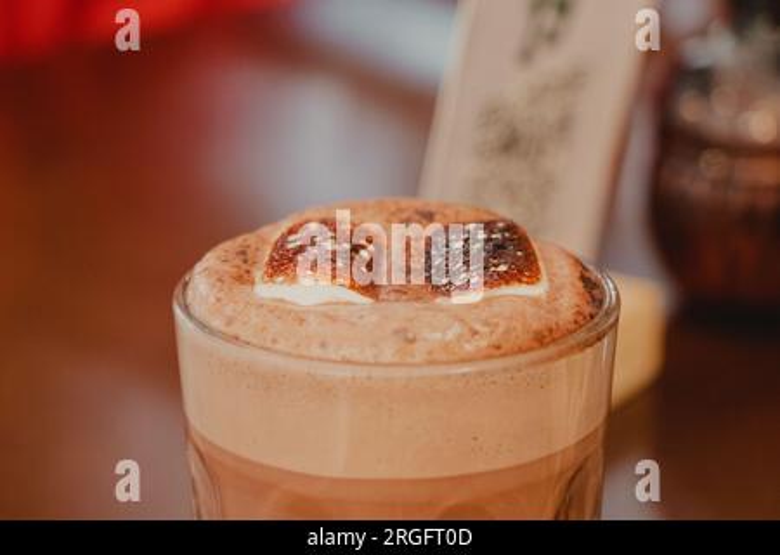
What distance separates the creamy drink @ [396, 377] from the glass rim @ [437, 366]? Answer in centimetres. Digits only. 0.8
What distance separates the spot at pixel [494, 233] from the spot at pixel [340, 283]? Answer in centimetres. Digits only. 3.7
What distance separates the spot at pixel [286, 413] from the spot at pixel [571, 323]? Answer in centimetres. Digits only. 5.6
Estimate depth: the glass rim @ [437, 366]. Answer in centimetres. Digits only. 36.9
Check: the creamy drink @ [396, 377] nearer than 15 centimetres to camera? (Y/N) N
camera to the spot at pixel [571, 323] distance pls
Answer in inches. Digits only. 15.1
